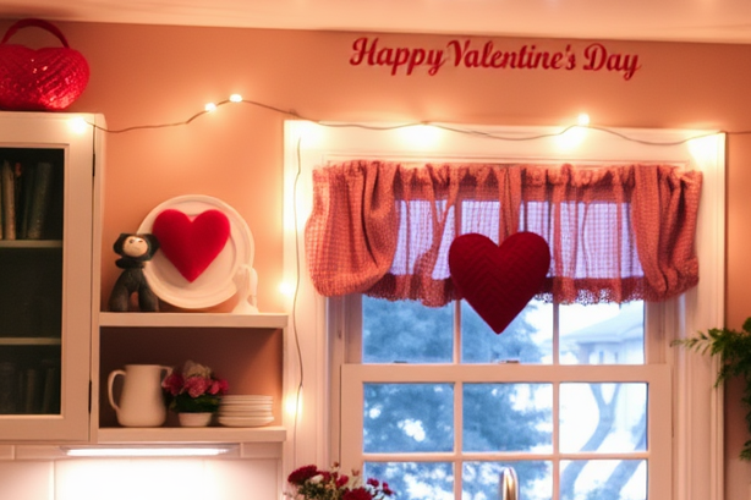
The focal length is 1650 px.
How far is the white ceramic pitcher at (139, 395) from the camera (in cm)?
410.2
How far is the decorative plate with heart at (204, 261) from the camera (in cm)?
425.0
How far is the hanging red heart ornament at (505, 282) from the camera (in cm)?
442.2
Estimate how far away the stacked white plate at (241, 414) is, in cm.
414.1
